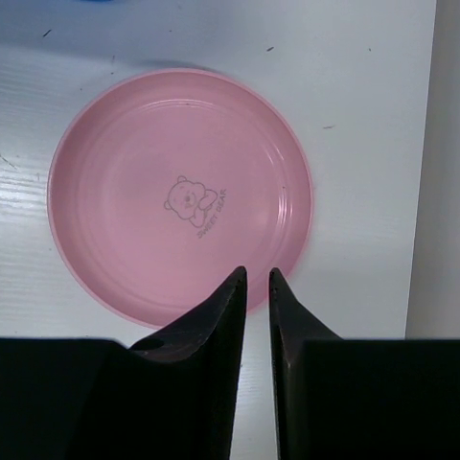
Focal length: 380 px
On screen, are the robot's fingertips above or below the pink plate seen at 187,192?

below

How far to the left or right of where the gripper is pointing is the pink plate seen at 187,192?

6.4 cm left

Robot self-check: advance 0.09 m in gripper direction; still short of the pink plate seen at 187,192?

yes

